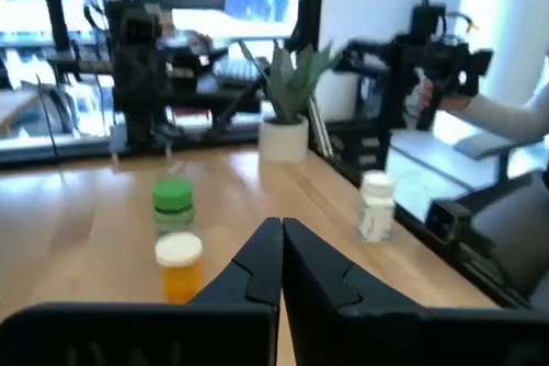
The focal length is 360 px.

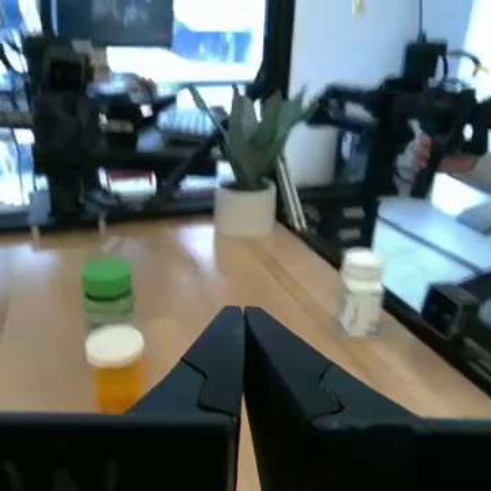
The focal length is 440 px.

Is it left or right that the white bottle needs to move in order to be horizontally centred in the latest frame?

left

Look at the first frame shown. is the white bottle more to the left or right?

right

